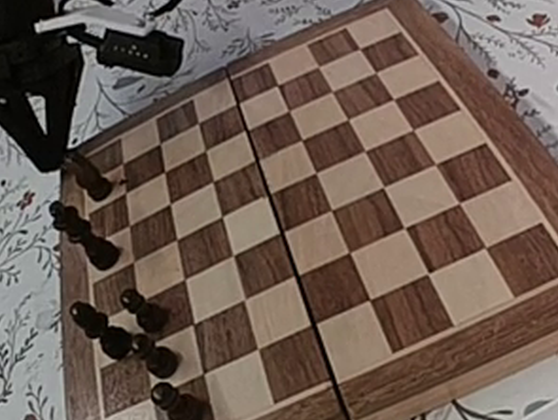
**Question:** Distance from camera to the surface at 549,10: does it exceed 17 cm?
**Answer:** Yes.

